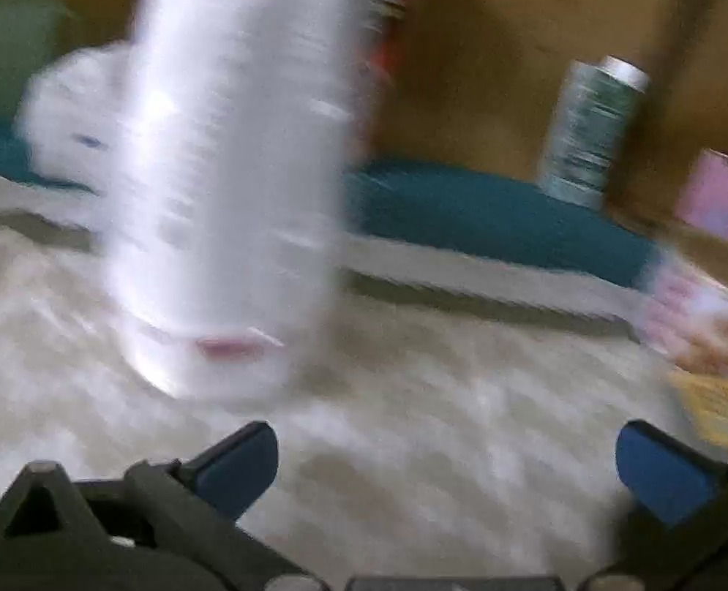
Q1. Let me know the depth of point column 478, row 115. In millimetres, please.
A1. roughly 460 millimeters

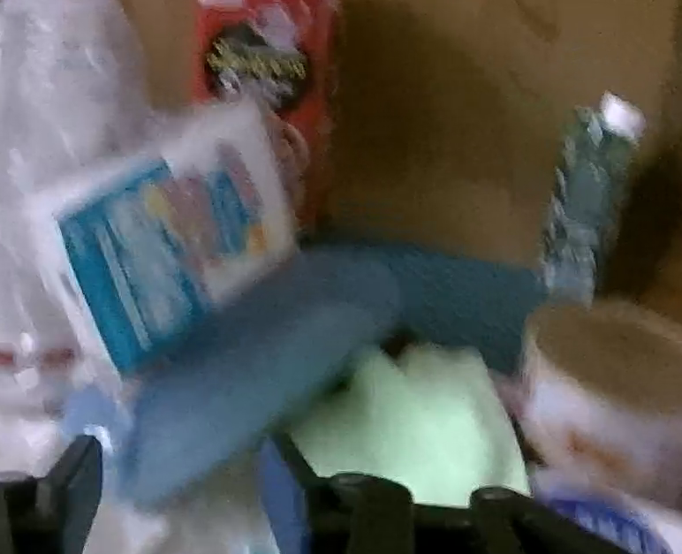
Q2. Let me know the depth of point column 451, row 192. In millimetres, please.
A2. roughly 493 millimeters

